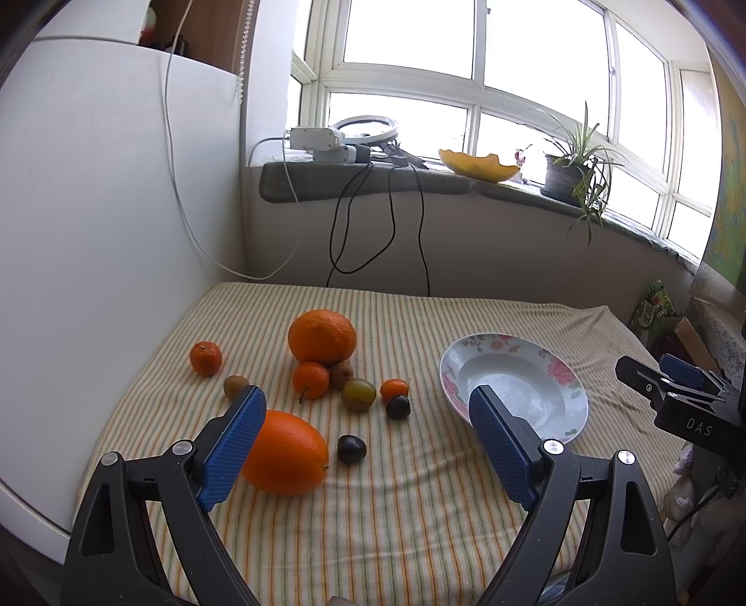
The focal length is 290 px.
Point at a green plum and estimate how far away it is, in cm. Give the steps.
Location: (357, 395)
Endpoints: (343, 388), (372, 403)
Size in pixels = √((372 - 343)² + (403 - 388)²) = 33 px
True size ≈ 3.1 cm
Distance = focal length × true size / size in pixels = 290 × 3.1 / 33 = 27.2 cm
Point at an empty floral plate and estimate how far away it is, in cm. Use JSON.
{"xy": [554, 368], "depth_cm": 29.0}
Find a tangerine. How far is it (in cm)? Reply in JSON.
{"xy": [206, 357], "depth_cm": 27.2}
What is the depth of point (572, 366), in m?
0.330
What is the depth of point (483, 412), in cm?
9.4
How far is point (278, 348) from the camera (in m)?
0.332
